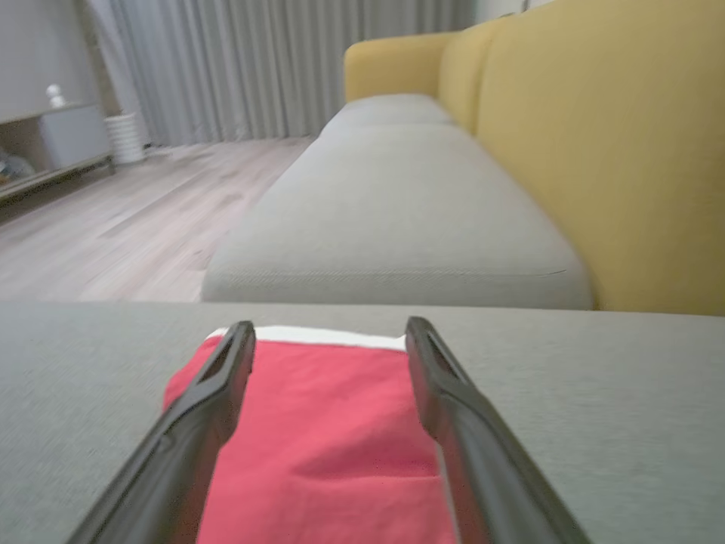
Query: The folded garment at pixel (325,422) — depth? Give it in cm. Just the number.
Result: 18.0
Query: Which is nearer to the camera, would you say: the spot at (75,450) or the spot at (31,343)?
Result: spot at (75,450)
Query: What is the distance between the camera and the spot at (158,124)? Give it in cm. Just the number.
Result: 339.3
Query: Along the viewing direction, how far away is the spot at (695,193)? Give it in cm. Just the number.
Result: 40.7
Query: Please report how much more distance separates the camera from the spot at (18,143) than from the spot at (582,280). Give it in cm. Just the number.
Result: 153.3
Query: From the spot at (31,343), how far is the folded garment at pixel (325,422)? Give it in cm. Just the number.
Result: 32.8
Query: i need the depth for the spot at (35,143)
Give it in cm. Just the number.
Result: 204.7
